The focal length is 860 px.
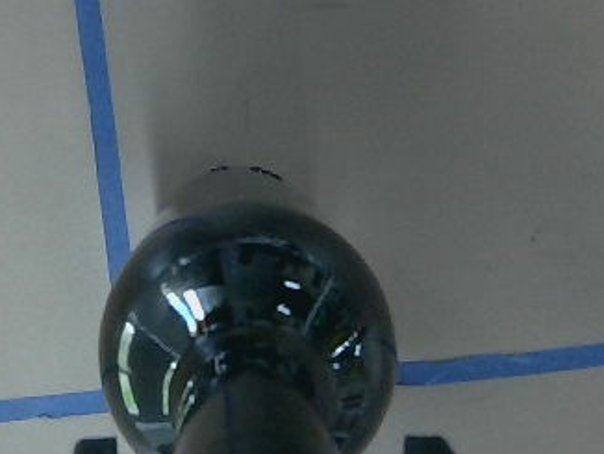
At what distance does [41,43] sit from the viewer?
335 millimetres

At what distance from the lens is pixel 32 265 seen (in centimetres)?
34.9

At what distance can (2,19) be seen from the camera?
0.332 meters

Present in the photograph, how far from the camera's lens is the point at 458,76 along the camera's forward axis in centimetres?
35.3

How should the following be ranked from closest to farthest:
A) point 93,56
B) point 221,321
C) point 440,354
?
point 221,321 < point 93,56 < point 440,354

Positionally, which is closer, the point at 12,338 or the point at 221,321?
the point at 221,321

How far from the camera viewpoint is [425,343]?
37.0 centimetres

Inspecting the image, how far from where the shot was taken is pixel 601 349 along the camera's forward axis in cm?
37.8

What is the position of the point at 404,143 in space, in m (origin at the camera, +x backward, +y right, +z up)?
(-0.356, 0.041, 0.034)

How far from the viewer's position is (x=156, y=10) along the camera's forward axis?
33.7cm

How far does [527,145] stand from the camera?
0.361m

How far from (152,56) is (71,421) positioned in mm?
158

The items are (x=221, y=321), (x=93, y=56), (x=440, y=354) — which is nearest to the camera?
(x=221, y=321)

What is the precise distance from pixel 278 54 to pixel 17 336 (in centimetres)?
16.1

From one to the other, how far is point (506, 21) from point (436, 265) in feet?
0.338

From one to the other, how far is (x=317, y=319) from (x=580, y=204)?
21.1cm

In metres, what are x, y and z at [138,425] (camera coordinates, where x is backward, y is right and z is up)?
(-0.193, -0.037, -0.045)

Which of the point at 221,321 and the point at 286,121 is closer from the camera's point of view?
the point at 221,321

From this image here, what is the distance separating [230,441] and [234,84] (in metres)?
0.238

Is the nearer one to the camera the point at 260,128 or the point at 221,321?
the point at 221,321

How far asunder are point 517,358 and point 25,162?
0.221 m

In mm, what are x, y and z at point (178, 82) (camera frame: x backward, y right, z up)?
(-343, -50, 59)

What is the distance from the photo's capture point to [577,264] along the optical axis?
14.60 inches
